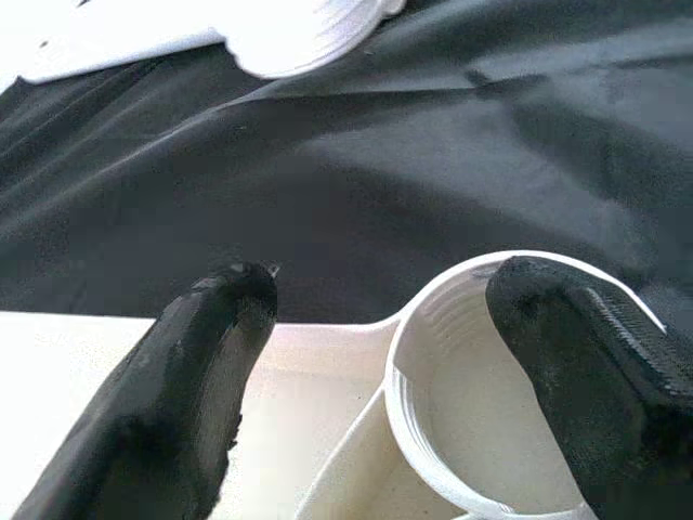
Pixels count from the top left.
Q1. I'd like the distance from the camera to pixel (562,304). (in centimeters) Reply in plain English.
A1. It's roughly 7.4 cm from the lens.

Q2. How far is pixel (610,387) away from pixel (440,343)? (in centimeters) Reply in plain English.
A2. Around 5.8 cm, point to point.

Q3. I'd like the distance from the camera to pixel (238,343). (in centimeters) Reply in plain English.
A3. Close to 7.8 cm.

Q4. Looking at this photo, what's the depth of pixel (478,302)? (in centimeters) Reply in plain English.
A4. I'd say 11.1 cm.

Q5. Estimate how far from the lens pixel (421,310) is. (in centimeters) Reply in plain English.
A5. That's 10.9 cm.

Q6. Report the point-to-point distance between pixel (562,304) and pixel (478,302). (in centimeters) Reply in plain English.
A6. ~3.8 cm

